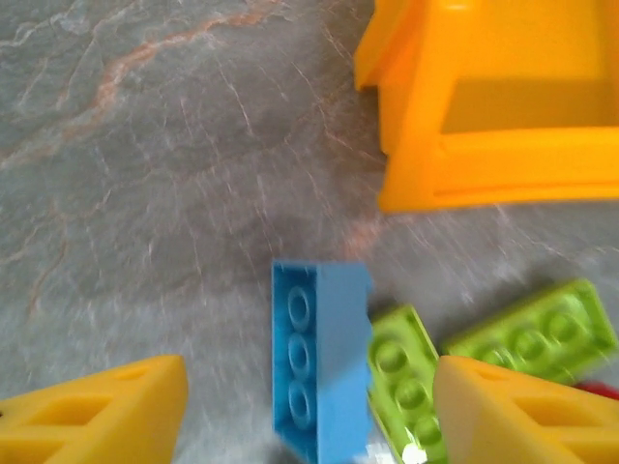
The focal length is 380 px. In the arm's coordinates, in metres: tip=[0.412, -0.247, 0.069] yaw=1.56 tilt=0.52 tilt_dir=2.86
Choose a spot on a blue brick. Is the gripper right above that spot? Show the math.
Blue brick: pixel (314, 359)
Where the gripper would land: (295, 342)
Error right in the image ~ 0.005 m
Error up in the image ~ -0.005 m
Image right, in the arm's axes = (cos(yaw), sin(yaw)) = (cos(1.56), sin(1.56)) = (0.011, 1.000)
Image up, in the arm's axes = (-sin(yaw), cos(yaw)) = (-1.000, 0.011)
Move = error right * image right + error up * image up = 0.005 * (0.011, 1.000) + (-0.005) * (-1.000, 0.011) = (0.005, 0.005) m
Goal = tip + move = (0.412, -0.247) + (0.005, 0.005) = (0.417, -0.242) m
Length of the move = sqrt(0.005**2 + 0.005**2) = 0.007 m
Lined up (within 0.02 m)? 0.007 < 0.02, so yes
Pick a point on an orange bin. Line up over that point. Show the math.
Orange bin: pixel (503, 164)
Where the gripper would land: (295, 342)
Error right in the image ~ 0.062 m
Error up in the image ~ 0.056 m
Image right, in the arm's axes = (cos(yaw), sin(yaw)) = (cos(1.56), sin(1.56)) = (0.011, 1.000)
Image up, in the arm's axes = (-sin(yaw), cos(yaw)) = (-1.000, 0.011)
Move = error right * image right + error up * image up = 0.062 * (0.011, 1.000) + 0.056 * (-1.000, 0.011) = (-0.055, 0.063) m
Goal = tip + move = (0.412, -0.247) + (-0.055, 0.063) = (0.357, -0.184) m
Length of the move = sqrt((-0.055)**2 + 0.063**2) = 0.084 m
Already lined up (within 0.02 m)? 0.084 >= 0.02, so no
